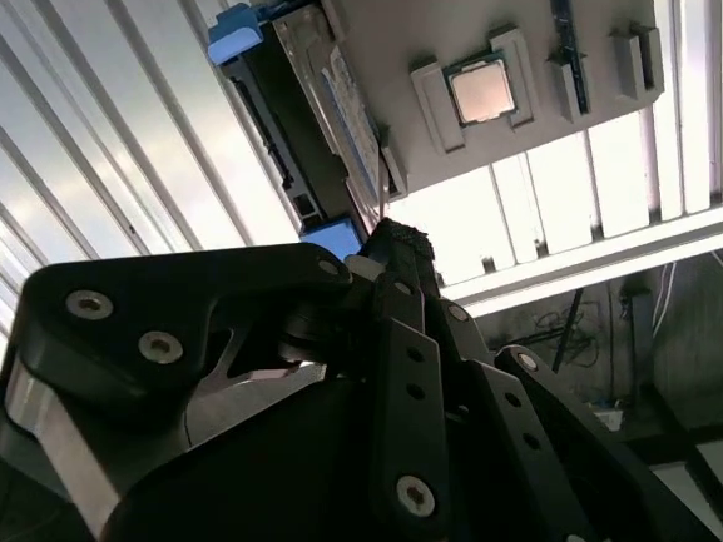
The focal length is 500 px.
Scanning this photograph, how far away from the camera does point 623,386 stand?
1510 mm

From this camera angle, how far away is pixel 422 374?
89mm

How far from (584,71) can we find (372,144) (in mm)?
123

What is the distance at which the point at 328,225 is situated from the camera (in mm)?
184

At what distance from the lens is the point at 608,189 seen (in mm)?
339

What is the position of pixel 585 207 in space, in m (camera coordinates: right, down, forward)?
(0.157, -0.045, 0.347)

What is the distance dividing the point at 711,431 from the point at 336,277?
196.7 centimetres

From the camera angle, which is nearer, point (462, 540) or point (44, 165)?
point (462, 540)

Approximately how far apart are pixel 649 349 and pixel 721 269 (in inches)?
11.22

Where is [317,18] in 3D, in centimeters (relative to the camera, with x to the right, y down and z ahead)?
(-2.0, -11.8, 23.2)

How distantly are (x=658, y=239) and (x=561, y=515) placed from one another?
0.347m

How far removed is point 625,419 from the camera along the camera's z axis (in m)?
1.578

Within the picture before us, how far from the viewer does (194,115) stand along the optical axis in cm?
32.4

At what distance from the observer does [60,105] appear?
0.323m

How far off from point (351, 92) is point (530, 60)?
0.368ft

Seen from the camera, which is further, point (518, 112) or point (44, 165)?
point (44, 165)

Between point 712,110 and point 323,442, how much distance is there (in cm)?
35.2

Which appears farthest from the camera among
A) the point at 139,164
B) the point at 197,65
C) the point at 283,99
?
the point at 139,164

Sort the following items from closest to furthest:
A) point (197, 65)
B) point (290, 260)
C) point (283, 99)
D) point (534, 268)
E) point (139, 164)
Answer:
point (290, 260), point (283, 99), point (197, 65), point (139, 164), point (534, 268)

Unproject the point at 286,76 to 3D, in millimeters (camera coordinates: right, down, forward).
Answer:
(-24, -62, 161)

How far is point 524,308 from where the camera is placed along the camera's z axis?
1.383 metres

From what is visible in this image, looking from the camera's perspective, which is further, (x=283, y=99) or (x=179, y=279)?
(x=283, y=99)

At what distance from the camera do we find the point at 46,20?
0.297 meters
